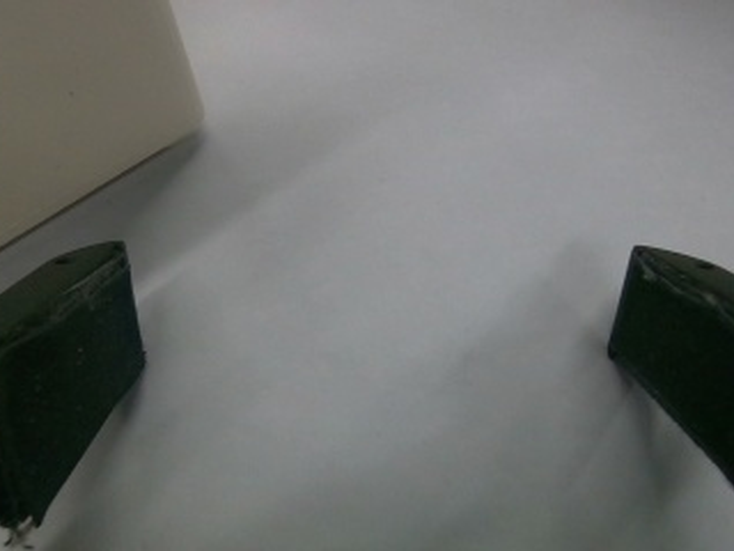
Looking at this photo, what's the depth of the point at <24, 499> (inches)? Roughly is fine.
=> about 2in
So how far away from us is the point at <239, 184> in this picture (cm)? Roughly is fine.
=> about 11cm
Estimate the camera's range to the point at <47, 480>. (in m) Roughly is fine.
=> about 0.06m
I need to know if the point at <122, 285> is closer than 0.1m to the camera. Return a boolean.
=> true
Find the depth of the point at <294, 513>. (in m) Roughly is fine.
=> about 0.09m
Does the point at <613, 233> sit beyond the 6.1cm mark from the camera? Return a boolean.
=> true
